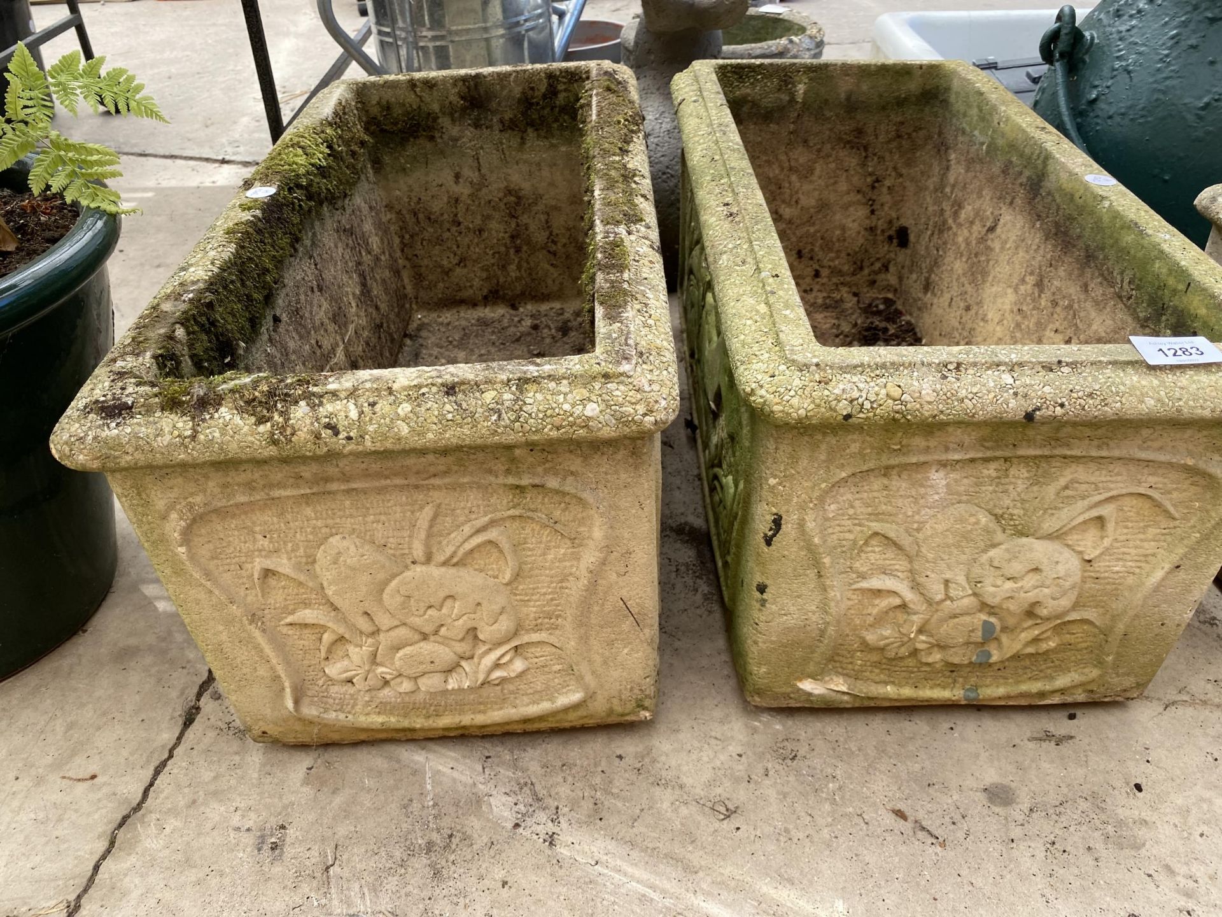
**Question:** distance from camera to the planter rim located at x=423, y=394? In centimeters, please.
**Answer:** 61.1 cm

